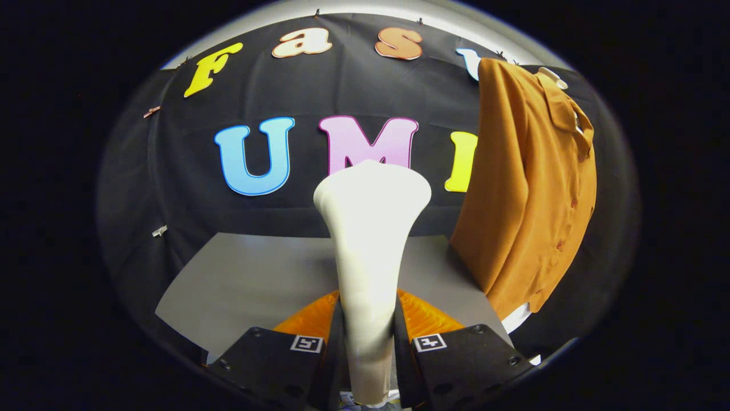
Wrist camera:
> Between the shirt at pixel column 527, row 189 and the point at column 329, row 250, which is nearer the lens?
the shirt at pixel column 527, row 189
> From where this photo was taken, how far away is the steamer at pixel column 369, row 240? No need to be exact.
roughly 12 centimetres
> How much distance separates the camera from the point at column 405, row 157? No need to be exact.
roughly 70 centimetres
> closest to cam between the point at column 425, row 256 and the point at column 486, row 130?
the point at column 486, row 130
> how far away is the point at column 326, row 254 from the camera in this shot
No need to be exact.
roughly 31 centimetres
